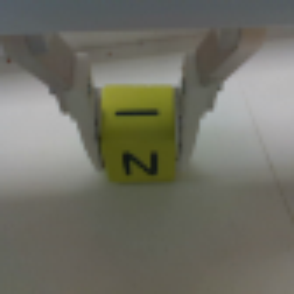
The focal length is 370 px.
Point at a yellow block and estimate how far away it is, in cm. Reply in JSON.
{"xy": [145, 145], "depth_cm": 17.0}
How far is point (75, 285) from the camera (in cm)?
16.1
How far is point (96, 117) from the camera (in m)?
0.17
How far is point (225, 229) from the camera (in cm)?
17.2
